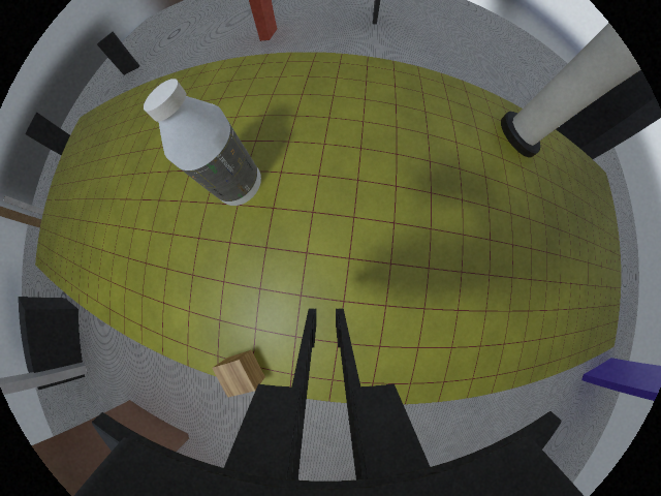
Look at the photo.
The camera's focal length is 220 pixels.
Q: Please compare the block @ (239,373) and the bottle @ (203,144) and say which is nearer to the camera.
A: the bottle
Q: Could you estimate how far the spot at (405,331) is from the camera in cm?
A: approximately 22.4 cm
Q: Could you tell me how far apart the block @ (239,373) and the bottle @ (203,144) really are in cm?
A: approximately 20.7 cm
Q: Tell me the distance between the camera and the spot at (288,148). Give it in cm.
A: approximately 25.7 cm
